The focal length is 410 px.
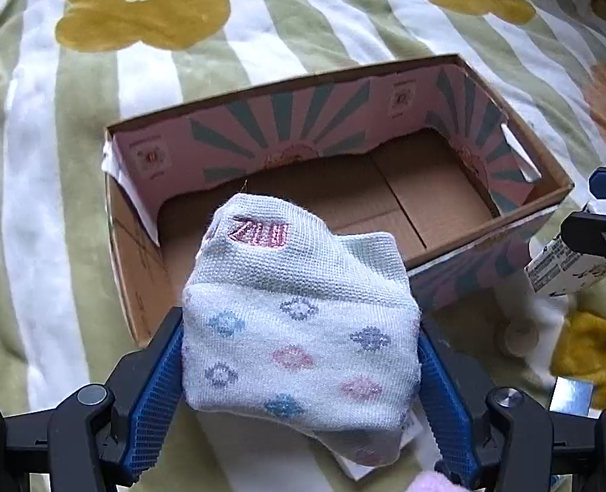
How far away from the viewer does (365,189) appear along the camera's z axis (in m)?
0.382

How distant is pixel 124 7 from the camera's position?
1.468ft

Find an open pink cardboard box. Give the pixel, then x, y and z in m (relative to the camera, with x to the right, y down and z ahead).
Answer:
(554,189), at (0.198, -0.041, 0.275)

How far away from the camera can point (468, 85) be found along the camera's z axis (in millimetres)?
341

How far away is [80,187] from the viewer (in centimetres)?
34.3

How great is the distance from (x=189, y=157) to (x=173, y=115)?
0.046m

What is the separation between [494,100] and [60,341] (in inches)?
16.84

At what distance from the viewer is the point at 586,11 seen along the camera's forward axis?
0.660 metres

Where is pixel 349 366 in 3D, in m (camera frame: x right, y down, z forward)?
(0.012, 0.030, 0.098)

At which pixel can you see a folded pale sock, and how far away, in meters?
(299,331), 0.101 meters

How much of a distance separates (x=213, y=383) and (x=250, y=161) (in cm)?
28.4

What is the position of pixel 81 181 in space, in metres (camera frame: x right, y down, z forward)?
(-0.212, -0.059, 0.345)

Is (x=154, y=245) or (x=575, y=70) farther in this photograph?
(x=575, y=70)

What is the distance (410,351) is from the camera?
10.2cm

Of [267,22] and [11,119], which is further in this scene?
[267,22]

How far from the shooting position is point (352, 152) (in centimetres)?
38.8

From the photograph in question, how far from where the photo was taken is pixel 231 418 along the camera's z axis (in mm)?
286

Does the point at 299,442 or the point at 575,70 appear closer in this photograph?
the point at 299,442

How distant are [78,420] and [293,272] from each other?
0.064m
